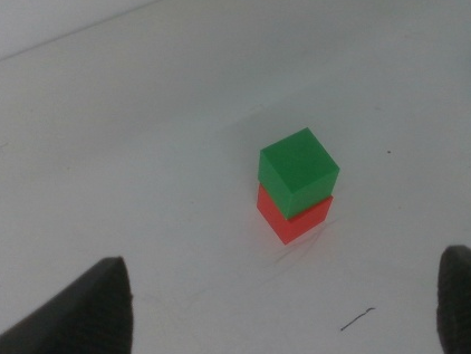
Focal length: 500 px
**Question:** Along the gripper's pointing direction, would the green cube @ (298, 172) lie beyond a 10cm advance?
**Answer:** yes

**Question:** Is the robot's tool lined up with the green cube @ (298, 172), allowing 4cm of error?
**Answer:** no

